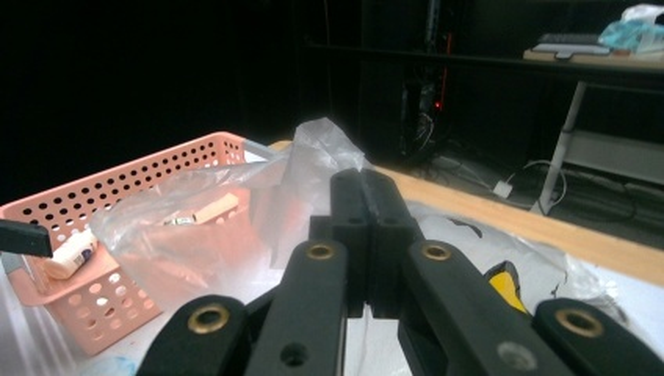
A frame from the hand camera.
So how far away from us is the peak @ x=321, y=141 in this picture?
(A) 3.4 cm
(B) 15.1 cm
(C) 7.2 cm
B
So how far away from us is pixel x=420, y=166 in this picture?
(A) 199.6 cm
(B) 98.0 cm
A
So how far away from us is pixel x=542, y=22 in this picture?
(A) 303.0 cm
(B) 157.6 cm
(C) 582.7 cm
B
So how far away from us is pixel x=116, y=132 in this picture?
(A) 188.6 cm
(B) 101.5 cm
B
